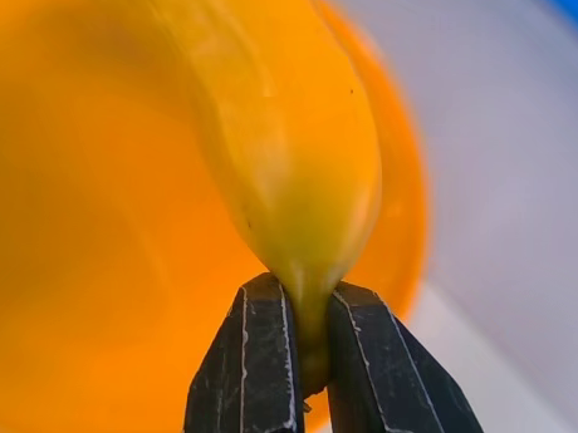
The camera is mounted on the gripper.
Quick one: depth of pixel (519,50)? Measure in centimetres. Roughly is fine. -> About 28 cm.
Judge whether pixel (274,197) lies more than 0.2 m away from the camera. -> no
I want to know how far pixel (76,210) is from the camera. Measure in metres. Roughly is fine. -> It's about 0.17 m away.
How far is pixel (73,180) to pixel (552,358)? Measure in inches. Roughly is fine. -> approx 8 in
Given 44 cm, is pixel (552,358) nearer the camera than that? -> yes
